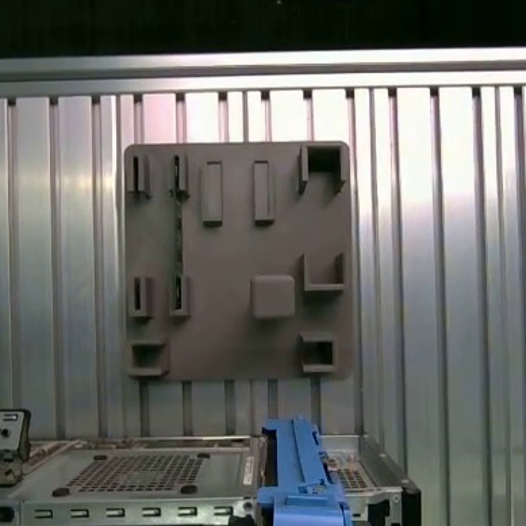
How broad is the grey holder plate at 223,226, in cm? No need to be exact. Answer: 20 cm
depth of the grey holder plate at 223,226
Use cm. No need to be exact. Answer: 48 cm
